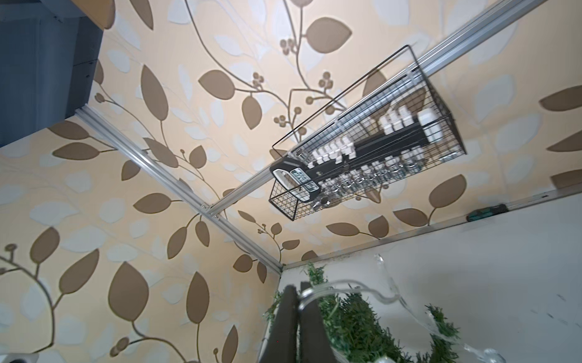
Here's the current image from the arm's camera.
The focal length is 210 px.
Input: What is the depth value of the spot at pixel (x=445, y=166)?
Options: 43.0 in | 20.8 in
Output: 20.8 in
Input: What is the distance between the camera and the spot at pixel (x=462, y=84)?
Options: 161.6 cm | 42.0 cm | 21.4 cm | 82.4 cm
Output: 42.0 cm
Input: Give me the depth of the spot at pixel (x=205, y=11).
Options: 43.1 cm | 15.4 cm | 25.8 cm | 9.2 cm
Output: 43.1 cm
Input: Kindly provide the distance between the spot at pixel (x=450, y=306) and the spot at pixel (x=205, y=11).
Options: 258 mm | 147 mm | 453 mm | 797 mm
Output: 797 mm
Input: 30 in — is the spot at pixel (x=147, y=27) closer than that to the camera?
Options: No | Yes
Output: Yes
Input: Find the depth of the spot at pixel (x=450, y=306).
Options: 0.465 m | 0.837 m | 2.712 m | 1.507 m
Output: 0.465 m
